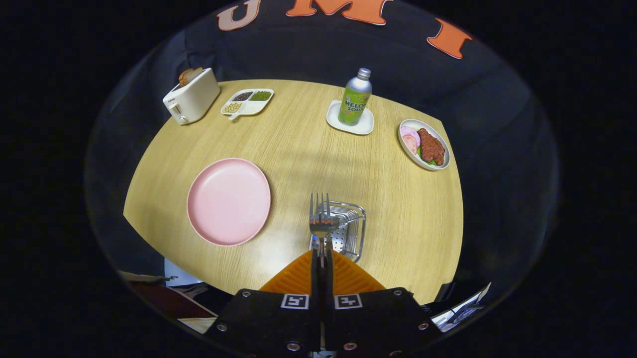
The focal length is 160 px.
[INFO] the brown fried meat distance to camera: 0.383 m
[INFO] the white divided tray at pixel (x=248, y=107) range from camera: 0.399 m
